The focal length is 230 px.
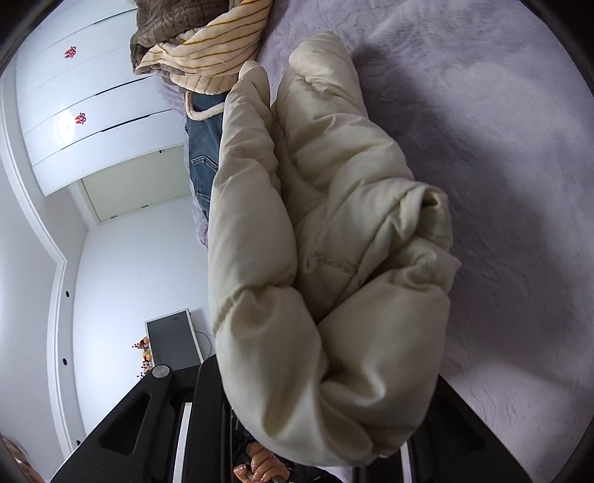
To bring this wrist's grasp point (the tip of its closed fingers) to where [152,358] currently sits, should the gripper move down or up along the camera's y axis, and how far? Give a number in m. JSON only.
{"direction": "down", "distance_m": 0.796}

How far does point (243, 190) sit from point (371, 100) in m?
0.104

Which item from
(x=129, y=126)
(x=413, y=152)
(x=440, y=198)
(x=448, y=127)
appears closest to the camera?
(x=440, y=198)

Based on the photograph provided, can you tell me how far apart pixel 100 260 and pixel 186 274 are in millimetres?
1181

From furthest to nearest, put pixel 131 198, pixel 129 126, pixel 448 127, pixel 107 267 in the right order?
pixel 131 198 → pixel 107 267 → pixel 129 126 → pixel 448 127

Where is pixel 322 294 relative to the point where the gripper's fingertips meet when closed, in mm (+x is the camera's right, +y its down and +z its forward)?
(7, -25, -66)

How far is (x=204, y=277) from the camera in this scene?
2.076 m

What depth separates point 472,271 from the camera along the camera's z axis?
0.246ft

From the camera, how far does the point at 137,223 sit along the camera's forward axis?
2.421 m

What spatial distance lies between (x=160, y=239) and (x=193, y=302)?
963 mm

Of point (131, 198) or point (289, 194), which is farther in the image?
point (131, 198)

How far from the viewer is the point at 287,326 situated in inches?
1.95

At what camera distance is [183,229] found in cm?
245.8

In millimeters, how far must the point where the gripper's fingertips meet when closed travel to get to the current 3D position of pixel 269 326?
84

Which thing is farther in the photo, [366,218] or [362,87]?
[362,87]

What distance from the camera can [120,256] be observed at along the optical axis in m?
2.038

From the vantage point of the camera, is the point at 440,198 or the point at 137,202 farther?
the point at 137,202

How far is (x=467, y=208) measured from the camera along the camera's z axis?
0.244 ft

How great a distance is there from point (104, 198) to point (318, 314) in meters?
3.177

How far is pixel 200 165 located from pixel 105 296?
7.064ft

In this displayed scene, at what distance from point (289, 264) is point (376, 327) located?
27 mm

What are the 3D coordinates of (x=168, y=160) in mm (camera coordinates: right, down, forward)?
(-1469, -1102, 2277)

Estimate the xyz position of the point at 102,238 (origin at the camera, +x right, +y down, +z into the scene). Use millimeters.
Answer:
(-2372, -183, 2137)

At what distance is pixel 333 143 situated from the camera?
72 mm

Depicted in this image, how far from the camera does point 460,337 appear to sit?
80 mm

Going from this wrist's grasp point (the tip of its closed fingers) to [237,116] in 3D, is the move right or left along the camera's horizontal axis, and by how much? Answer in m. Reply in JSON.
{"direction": "left", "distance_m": 0.023}

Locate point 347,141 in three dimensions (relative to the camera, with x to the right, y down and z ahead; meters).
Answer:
(0.019, -0.037, 0.068)
